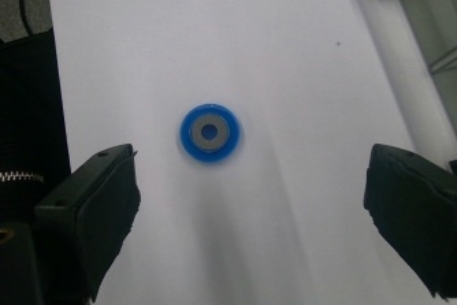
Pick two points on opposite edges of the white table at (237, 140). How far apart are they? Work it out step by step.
Actual span ≈ 19.6 cm
Opposite edges: (67, 140), (454, 140)
Apparent span = 454 − 67 = 387 px
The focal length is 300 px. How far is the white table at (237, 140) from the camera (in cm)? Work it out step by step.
Depth = focal length × actual span / apparent span = 300 × 19.6 / 387 = 15.2 cm
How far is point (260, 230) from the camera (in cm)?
14.2
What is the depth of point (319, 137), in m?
0.149
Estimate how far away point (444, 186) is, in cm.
6.6
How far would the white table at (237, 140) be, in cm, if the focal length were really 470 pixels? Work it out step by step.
Depth = focal length × actual span / apparent span = 470 × 19.6 / 387 = 23.8 cm
